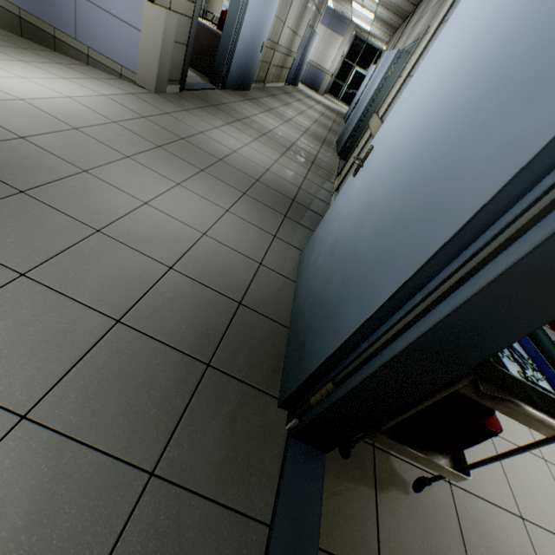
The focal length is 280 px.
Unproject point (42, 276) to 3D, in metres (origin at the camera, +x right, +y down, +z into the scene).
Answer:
(-1.18, -0.01, 1.39)

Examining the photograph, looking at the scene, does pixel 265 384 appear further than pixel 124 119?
No

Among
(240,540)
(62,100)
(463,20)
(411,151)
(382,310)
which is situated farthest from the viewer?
(62,100)

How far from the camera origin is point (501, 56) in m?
0.88

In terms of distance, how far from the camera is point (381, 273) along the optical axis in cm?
100

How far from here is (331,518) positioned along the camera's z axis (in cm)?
119

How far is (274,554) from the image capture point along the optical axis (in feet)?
3.29

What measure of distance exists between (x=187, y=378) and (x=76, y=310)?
0.63 m

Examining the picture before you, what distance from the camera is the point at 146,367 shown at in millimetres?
1295

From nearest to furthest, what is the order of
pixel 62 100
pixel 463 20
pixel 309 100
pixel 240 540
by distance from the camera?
pixel 240 540 < pixel 463 20 < pixel 62 100 < pixel 309 100

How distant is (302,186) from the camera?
3.90 m

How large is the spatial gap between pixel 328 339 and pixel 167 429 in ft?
2.52

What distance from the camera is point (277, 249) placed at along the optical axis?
8.16ft

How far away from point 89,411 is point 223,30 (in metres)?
6.73

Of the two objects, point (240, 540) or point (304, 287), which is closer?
point (240, 540)

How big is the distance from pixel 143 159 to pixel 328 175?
320 cm

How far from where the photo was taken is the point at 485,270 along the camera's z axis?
0.71 metres

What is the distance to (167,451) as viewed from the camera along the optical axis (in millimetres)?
1104

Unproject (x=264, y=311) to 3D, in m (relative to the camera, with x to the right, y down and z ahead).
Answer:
(-0.09, 0.23, 1.87)

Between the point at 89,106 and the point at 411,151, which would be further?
the point at 89,106

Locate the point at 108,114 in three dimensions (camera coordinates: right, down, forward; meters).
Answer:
(-1.79, -1.73, 2.94)

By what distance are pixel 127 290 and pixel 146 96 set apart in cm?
350

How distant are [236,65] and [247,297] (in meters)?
6.10
